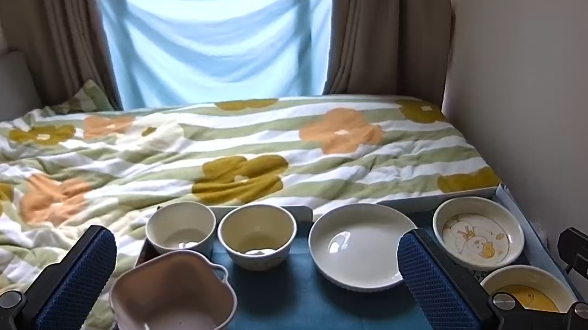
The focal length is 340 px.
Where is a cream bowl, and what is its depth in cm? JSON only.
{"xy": [257, 237], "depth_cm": 51.7}
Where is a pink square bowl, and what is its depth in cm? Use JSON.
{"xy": [172, 310], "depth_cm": 41.1}
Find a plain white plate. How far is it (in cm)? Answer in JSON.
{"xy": [359, 253], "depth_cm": 48.3}
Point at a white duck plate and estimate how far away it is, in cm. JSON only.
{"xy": [479, 239], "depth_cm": 46.0}
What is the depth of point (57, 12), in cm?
136.0
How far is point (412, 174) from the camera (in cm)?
94.5
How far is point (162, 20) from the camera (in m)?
1.552
